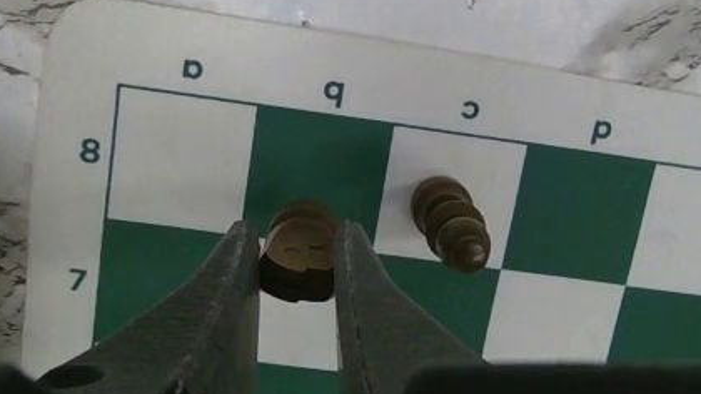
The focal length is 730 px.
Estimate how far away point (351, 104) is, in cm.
19.4
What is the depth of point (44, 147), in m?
0.19
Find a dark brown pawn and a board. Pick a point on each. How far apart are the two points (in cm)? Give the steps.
Dark brown pawn: pixel (448, 216), depth ≈ 17.4 cm
Board: pixel (216, 116), depth ≈ 19.3 cm
Difference in the image plane ≈ 6.4 cm
Depth difference = 19.3 - 17.4 = 1.9 cm
Straight-line distance = √(difference in the image plane² + depth difference²) = √(6.4² + 1.9²) = 6.7 cm
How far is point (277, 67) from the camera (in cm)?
19.1
